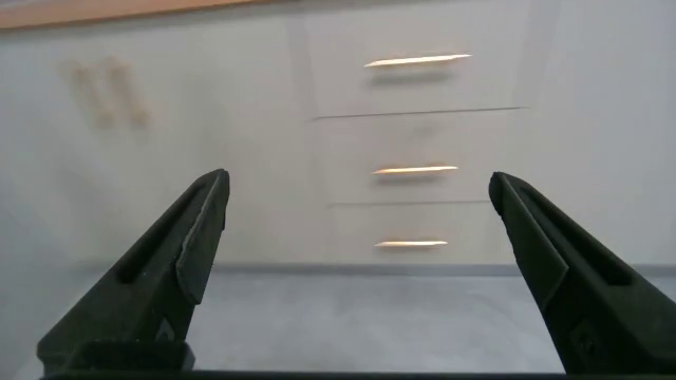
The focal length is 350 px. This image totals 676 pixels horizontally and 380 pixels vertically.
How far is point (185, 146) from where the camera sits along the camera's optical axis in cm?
75.3

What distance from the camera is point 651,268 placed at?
84.6 centimetres

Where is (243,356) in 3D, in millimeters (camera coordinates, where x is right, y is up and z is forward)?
(-235, -425, 875)

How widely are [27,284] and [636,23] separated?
1459mm

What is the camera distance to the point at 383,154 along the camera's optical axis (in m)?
0.71

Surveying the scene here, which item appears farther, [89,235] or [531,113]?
[89,235]

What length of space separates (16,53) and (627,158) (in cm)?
119.7

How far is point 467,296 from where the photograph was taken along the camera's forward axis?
916 mm

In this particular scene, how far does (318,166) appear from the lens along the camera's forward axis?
0.74 metres

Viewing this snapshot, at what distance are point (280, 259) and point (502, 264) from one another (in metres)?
0.60

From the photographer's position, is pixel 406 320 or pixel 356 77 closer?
pixel 356 77

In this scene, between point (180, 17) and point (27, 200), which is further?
point (27, 200)

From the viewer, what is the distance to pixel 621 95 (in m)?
0.59

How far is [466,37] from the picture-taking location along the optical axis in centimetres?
56.0

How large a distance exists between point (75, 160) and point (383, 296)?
84.6 cm

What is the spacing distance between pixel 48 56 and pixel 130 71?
162mm

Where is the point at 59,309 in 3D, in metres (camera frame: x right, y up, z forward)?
(-0.820, -0.359, 1.020)

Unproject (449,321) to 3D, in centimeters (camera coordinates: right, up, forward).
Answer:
(28.7, -33.5, 87.2)

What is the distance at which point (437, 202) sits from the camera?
2.501ft

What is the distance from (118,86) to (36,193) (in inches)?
18.78

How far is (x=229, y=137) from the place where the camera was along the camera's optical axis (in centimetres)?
72.6
